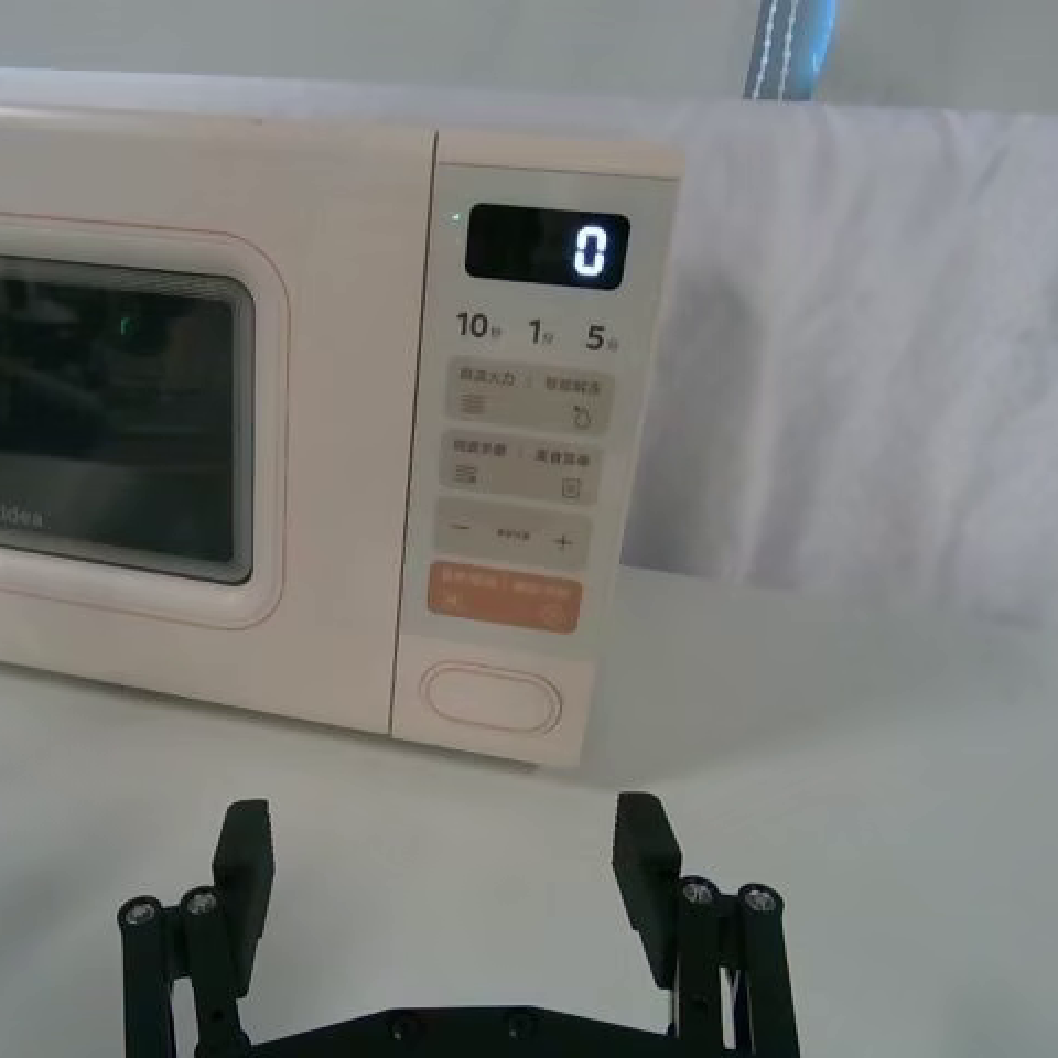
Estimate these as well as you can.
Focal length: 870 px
(1) How long is the wide blank button, measured along its longest visible side, in centimetres? Return JSON.
Solution: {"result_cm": 5.8}
